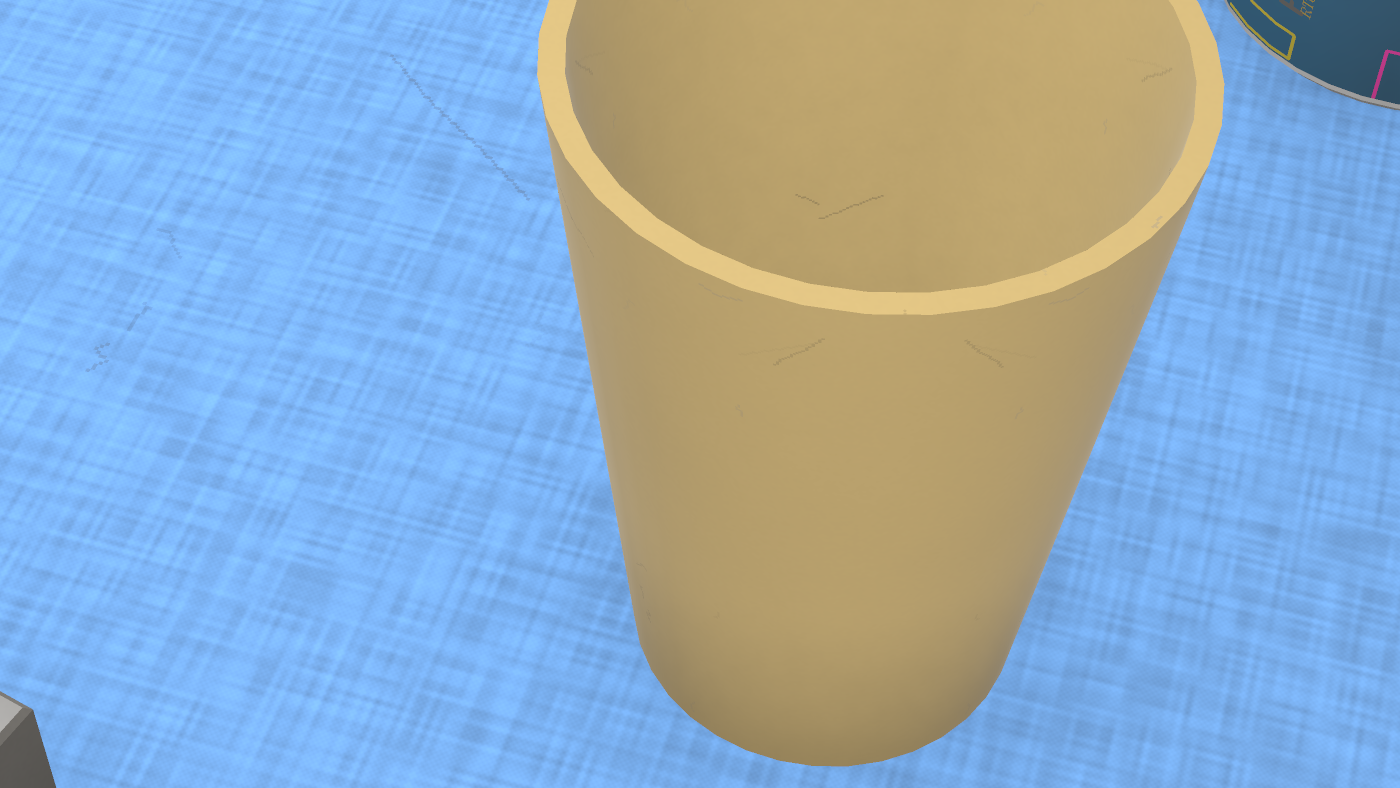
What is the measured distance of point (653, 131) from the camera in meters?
0.327

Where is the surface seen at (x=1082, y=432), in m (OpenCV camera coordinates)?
(0.044, 0.004, 0.308)

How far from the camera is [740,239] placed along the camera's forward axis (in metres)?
0.351

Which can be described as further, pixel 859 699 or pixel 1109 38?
pixel 859 699

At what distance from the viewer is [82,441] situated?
38.6 cm

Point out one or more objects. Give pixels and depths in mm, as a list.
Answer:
- cup [849, 424]: 286 mm

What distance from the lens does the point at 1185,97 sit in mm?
295

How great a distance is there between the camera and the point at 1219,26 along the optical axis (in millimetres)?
448

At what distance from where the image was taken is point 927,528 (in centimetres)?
30.5

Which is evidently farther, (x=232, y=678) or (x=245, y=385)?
(x=245, y=385)

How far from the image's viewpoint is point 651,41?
0.318 meters

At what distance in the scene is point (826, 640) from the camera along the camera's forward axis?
32.5cm

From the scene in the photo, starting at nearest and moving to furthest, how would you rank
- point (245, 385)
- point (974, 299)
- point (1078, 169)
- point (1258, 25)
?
point (974, 299) → point (1078, 169) → point (245, 385) → point (1258, 25)

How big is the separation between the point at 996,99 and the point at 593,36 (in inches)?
2.20

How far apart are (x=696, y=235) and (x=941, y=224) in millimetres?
32

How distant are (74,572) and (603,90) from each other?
0.370 feet

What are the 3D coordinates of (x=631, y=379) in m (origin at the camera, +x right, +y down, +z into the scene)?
(-0.008, -0.002, 0.301)
